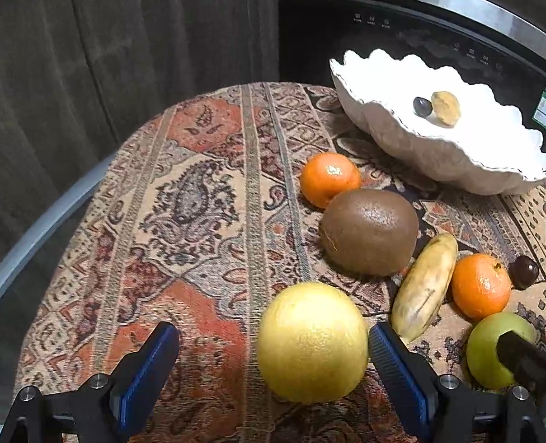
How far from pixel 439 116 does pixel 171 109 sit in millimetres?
359

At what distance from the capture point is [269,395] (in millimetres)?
128

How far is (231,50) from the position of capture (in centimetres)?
48.9

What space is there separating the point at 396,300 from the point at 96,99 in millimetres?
422

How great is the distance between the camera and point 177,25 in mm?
356

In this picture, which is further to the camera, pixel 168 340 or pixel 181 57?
pixel 181 57

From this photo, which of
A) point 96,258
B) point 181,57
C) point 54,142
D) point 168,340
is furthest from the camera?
point 181,57

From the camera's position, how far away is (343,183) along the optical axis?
192 millimetres

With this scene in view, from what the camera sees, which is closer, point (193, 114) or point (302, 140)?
point (302, 140)

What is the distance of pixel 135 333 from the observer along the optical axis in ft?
0.488

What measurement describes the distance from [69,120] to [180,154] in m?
0.191

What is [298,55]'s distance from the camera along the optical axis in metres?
0.531

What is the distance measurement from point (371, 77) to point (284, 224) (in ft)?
0.866

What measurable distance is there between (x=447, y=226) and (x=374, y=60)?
0.264 metres

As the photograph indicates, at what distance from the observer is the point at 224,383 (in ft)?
0.431

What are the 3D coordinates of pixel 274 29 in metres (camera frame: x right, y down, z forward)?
(0.003, -0.426, 0.508)

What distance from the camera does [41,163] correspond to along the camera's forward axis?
27.0 centimetres

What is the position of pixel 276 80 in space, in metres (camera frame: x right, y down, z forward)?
(0.009, -0.339, 0.604)

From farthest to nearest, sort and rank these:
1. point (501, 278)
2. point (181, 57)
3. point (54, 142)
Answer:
point (181, 57) → point (54, 142) → point (501, 278)

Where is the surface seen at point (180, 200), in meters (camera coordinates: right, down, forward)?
(-0.078, -0.019, 0.226)

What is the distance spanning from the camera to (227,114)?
329 millimetres

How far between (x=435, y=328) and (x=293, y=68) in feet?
1.929

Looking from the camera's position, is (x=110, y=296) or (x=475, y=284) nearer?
(x=475, y=284)
